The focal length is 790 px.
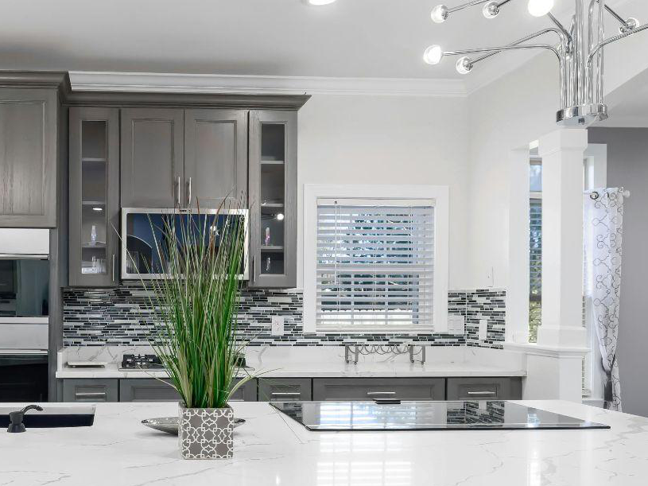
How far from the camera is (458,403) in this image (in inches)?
106

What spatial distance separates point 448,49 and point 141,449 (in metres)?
3.46

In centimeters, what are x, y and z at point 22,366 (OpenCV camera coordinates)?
(-153, 62, 376)

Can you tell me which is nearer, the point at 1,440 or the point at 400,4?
the point at 1,440

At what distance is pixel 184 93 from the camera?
4531 mm

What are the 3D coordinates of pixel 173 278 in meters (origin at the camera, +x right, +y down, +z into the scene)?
(-0.31, 0.07, 1.59)

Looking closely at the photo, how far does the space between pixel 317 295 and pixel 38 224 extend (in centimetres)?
183

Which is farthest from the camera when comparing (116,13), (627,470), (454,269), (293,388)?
(454,269)

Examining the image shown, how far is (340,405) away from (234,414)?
827 millimetres

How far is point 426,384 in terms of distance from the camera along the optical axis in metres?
4.57

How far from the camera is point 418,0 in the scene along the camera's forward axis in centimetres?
387

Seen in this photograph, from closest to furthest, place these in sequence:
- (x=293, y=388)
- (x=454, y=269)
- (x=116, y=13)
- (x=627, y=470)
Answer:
(x=627, y=470) → (x=116, y=13) → (x=293, y=388) → (x=454, y=269)

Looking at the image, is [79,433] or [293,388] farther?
[293,388]

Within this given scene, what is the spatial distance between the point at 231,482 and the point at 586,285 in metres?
5.33

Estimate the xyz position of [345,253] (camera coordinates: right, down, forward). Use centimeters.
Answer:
(10, 8, 504)

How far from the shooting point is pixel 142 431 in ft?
6.33

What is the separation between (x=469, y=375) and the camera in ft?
15.0

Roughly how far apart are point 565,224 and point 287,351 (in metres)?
1.65

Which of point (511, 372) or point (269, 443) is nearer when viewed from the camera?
point (269, 443)

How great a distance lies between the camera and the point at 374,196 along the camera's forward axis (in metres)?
5.09

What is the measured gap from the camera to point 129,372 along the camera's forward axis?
4001 millimetres

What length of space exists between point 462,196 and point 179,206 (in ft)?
6.12

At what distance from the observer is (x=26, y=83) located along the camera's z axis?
3.94 m
